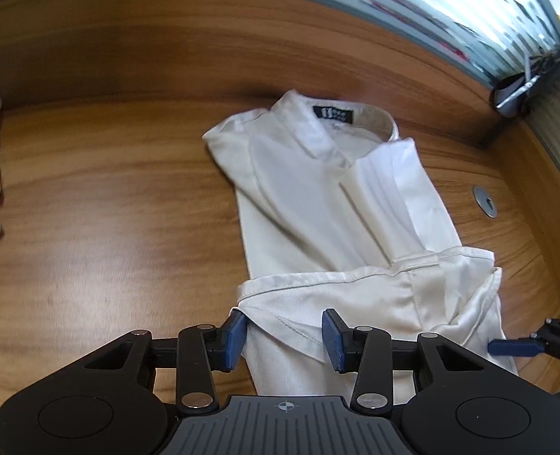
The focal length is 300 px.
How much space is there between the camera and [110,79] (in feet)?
0.747

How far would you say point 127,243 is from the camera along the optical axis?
0.581 feet

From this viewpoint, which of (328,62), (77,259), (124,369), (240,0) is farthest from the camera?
(328,62)

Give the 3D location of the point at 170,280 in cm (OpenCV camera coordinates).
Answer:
(-6.8, 3.2, 17.5)

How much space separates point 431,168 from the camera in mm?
359

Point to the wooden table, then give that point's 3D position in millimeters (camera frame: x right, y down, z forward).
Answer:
(110,224), at (-114, -3, 179)

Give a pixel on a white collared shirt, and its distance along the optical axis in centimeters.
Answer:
[309, 204], 22.4 centimeters

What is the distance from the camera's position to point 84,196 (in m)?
0.181

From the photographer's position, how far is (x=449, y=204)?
0.333 m

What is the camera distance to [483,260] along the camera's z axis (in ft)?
0.753

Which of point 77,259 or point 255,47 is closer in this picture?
point 77,259

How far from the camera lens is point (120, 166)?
0.670 ft

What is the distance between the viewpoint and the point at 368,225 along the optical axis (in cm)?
23.5

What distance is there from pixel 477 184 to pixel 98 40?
1.746 ft

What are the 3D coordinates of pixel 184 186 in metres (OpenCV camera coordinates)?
(-0.071, -0.031, 0.215)

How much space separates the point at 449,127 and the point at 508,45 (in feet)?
0.628

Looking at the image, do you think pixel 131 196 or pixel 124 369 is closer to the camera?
pixel 124 369

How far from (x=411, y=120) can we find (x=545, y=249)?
0.367 metres

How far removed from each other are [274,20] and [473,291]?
0.302 m
